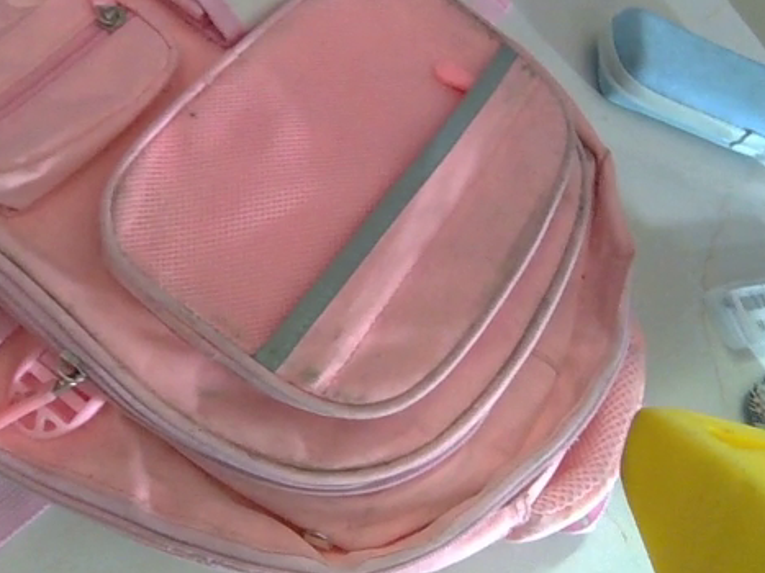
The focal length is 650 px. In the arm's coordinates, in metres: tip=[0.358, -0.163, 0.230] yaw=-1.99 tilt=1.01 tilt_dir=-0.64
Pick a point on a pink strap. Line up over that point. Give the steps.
Pink strap: at (4, 508)
Spot straight below the gripper: (157, 512)
Error right in the picture: about -0.055 m
Error up in the picture: about 0.004 m
Picture right, in the arm's axes = (cos(yaw), sin(yaw)) = (cos(-1.99), sin(-1.99)) = (-0.407, -0.913)
Picture up, in the arm's axes = (-sin(yaw), cos(yaw)) = (0.913, -0.407)
Move = error right * picture right + error up * picture up = -0.055 * (-0.407, -0.913) + 0.004 * (0.913, -0.407) = (0.026, 0.049) m
Target = tip + move = (0.358, -0.163) + (0.026, 0.049) = (0.384, -0.114) m
Length of the move = sqrt(0.026^2 + 0.049^2) = 0.055 m
Lined up to begin with (within 0.02 m)? 0.055 >= 0.02, so no
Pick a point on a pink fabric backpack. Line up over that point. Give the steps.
Pink fabric backpack: at (153, 180)
Spot straight below the gripper: (157, 512)
Error right in the picture: about -0.017 m
Error up in the picture: about 0.112 m
Picture right, in the arm's axes = (cos(yaw), sin(yaw)) = (cos(-1.99), sin(-1.99)) = (-0.407, -0.913)
Picture up, in the arm's axes = (-sin(yaw), cos(yaw)) = (0.913, -0.407)
Move = error right * picture right + error up * picture up = -0.017 * (-0.407, -0.913) + 0.112 * (0.913, -0.407) = (0.109, -0.030) m
Target = tip + move = (0.358, -0.163) + (0.109, -0.030) = (0.467, -0.193) m
Length of the move = sqrt(0.109^2 + (-0.030)^2) = 0.113 m
Lined up to begin with (within 0.02 m)? 0.113 >= 0.02, so no
